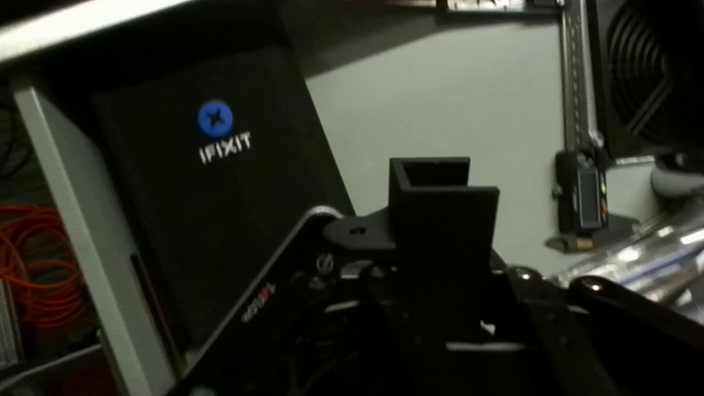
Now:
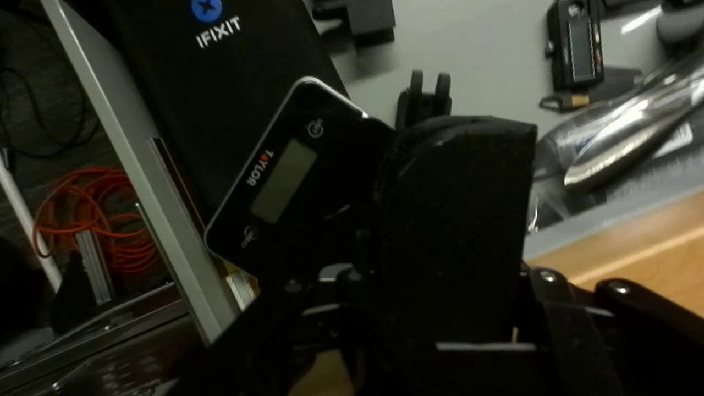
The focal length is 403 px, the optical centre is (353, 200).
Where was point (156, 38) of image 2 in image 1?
[150, 148]
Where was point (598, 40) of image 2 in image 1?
[604, 191]
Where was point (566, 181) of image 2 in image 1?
hidden
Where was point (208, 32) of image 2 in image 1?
[213, 146]
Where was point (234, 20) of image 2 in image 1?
[245, 136]
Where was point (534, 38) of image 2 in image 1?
[541, 179]
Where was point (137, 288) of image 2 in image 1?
[51, 346]
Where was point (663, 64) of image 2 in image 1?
[656, 216]
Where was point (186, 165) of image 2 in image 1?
[167, 290]
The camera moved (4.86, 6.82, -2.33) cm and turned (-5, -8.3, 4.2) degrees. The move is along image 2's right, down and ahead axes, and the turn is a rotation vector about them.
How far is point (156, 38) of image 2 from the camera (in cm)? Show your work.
In image 1: (150, 148)
Lens distortion: small
With the camera's turn undone = (150, 148) rotated by (5, 8.3, -4.2) degrees = (212, 128)
Disparity in y = 128 - 38 = 90 px
Pixels from centre = 128 - 200 = -72 px
Depth = (focal length * move down - pixels from centre * move ahead) / disparity = (403 * 6.82 - (-72) * (-2.33)) / 90 = (2748.46 - 167.76) / 90 = 2580.7 / 90 = 28.7 cm
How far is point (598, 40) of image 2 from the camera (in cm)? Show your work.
In image 1: (604, 191)
Lens distortion: small
With the camera's turn undone = (604, 191) rotated by (5, 8.3, -4.2) degrees = (693, 130)
Disparity in x = 693 - 598 = 95 px
Pixels from centre = 693 - 353 = 340 px
Depth = (focal length * move right - pixels from centre * move ahead) / disparity = (403 * 4.86 - 340 * (-2.33)) / 95 = (1958.58 - (-792.2)) / 95 = 2750.78 / 95 = 29.0 cm
